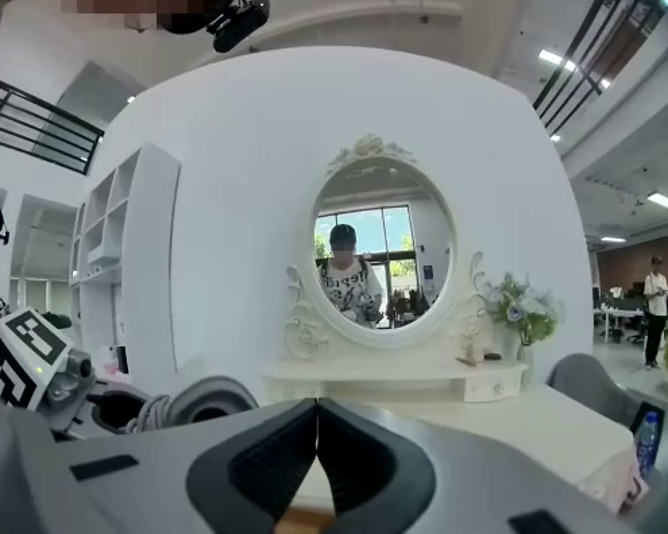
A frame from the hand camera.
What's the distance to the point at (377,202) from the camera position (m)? 0.678 m
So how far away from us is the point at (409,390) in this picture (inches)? 20.3 in
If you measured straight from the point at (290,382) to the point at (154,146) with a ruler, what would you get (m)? 1.284 m
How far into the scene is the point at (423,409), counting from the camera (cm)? 42.8 cm
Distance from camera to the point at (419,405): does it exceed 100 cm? no
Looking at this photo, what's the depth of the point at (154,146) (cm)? 76.8 cm
